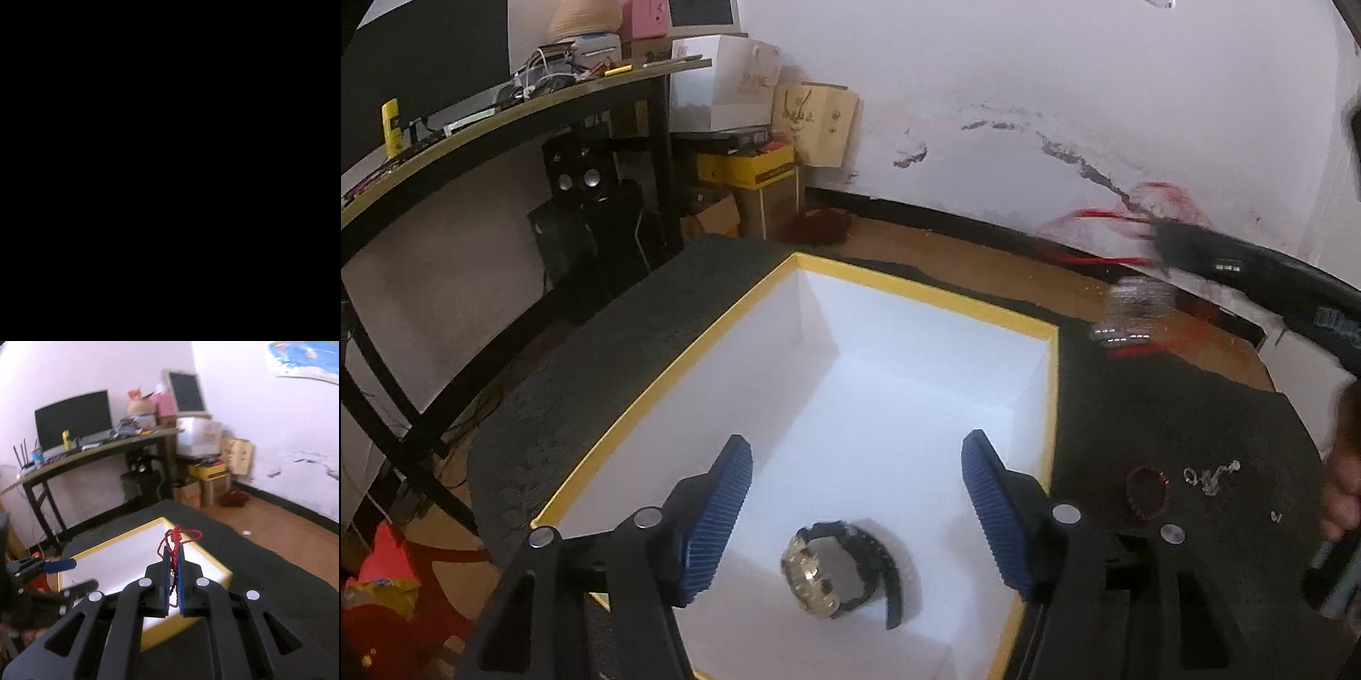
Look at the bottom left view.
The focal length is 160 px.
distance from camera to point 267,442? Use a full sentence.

Relative to the camera, point 267,442 sits at a depth of 1.169 meters.

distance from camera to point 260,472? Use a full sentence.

Relative to the camera, point 260,472 sits at a depth of 1.371 meters.

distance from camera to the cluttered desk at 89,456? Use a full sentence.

Relative to the camera, the cluttered desk at 89,456 sits at a depth of 0.753 meters.

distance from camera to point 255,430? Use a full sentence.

Relative to the camera, point 255,430 sits at a depth of 1.217 meters.

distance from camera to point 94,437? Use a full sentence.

Relative to the camera, point 94,437 sits at a depth of 1.118 meters.

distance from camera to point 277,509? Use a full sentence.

Relative to the camera, point 277,509 sits at a depth of 1.282 meters.

